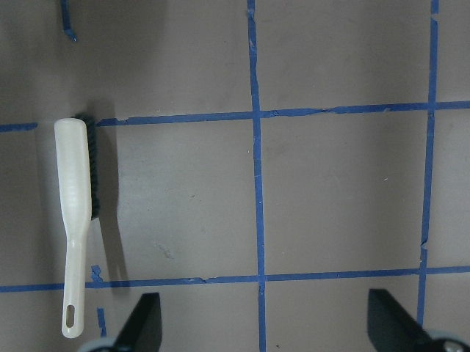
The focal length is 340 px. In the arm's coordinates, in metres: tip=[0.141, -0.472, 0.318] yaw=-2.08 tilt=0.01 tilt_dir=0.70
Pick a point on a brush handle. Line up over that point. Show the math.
Brush handle: pixel (70, 130)
Where the gripper would land: (248, 192)
Gap right in the picture ≈ -0.217 m
Gap up in the picture ≈ 0.092 m
Picture right, in the arm's axes = (cos(yaw), sin(yaw)) = (cos(-2.08), sin(-2.08)) = (-0.487, -0.873)
Picture up, in the arm's axes = (-sin(yaw), cos(yaw)) = (0.873, -0.487)
Move = gap right * picture right + gap up * picture up = -0.217 * (-0.487, -0.873) + 0.092 * (0.873, -0.487) = (0.186, 0.145) m
New position = tip + move = (0.141, -0.472) + (0.186, 0.145) = (0.327, -0.327) m
Distance to move = sqrt(0.186^2 + 0.145^2) = 0.236 m
Lined up before the move (within 0.02 m)? 0.236 >= 0.02, so no
